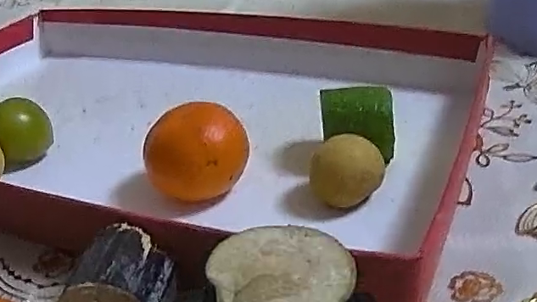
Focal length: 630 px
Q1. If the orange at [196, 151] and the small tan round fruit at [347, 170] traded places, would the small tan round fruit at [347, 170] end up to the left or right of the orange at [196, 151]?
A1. left

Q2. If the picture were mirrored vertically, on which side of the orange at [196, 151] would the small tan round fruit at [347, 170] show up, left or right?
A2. right

